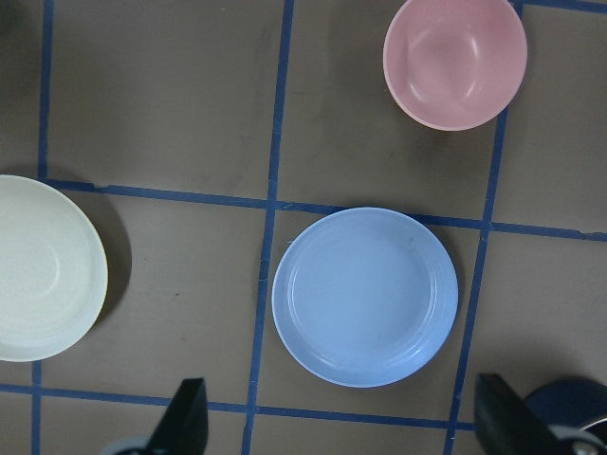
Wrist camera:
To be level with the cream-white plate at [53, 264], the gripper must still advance 31.5 centimetres.
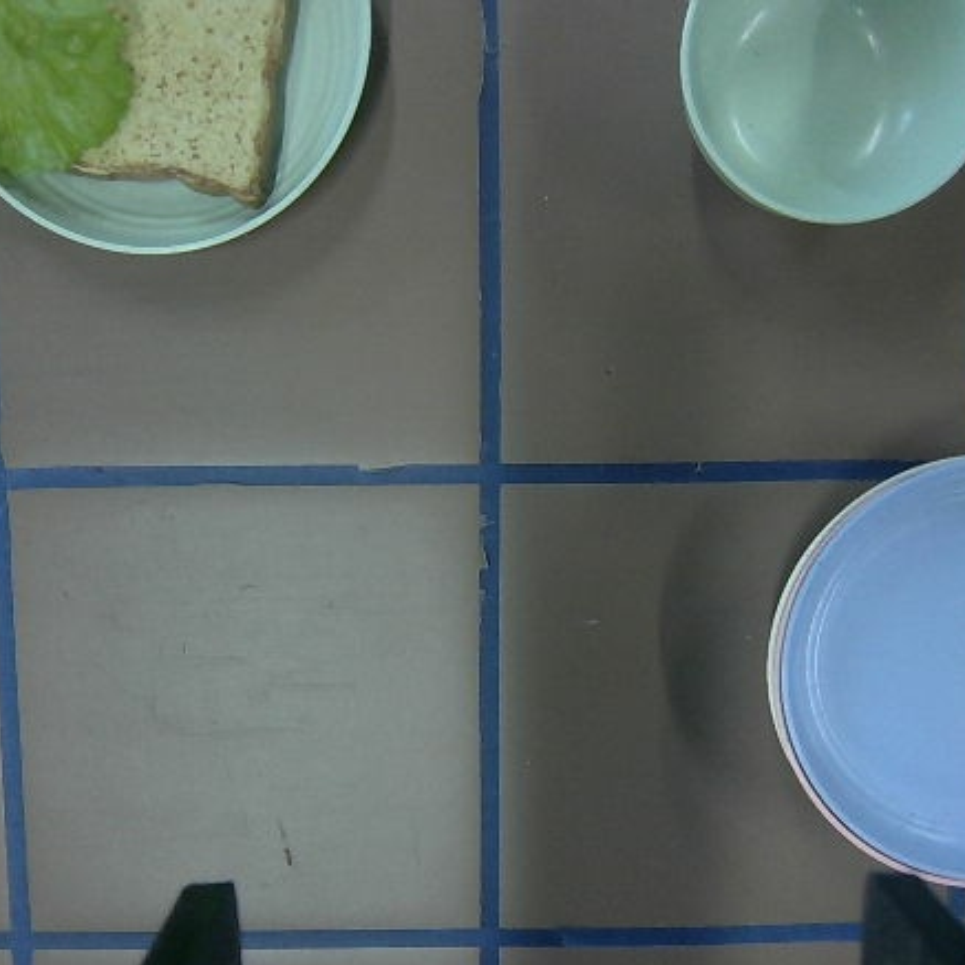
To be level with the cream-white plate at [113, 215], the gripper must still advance 33.5 centimetres.
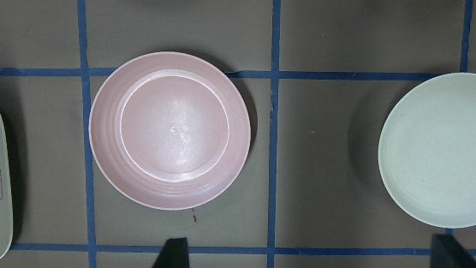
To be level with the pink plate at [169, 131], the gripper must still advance 35.5 centimetres.
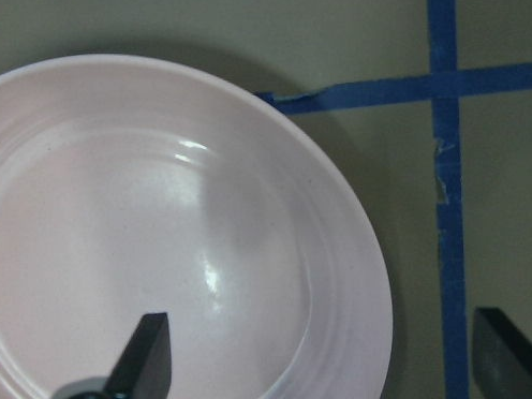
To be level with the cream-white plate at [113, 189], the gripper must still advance 4.8 centimetres.
